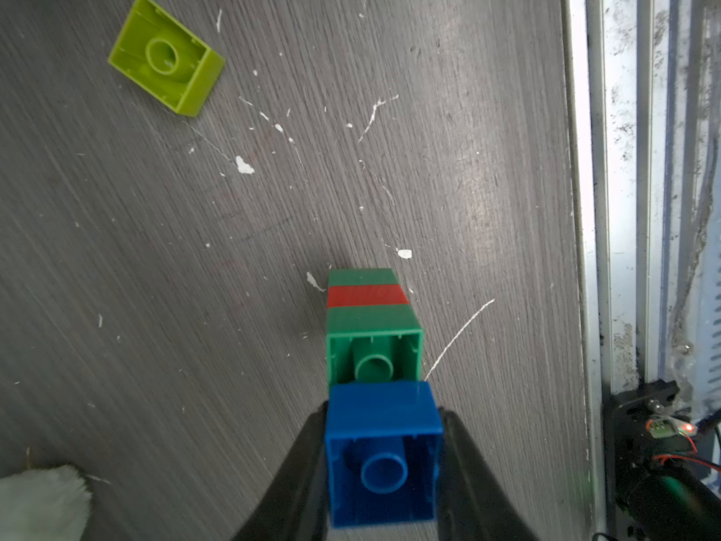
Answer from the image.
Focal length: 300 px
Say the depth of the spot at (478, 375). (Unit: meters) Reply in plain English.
The spot at (478, 375) appears at a camera distance of 0.228 m.
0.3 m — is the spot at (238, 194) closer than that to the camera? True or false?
true
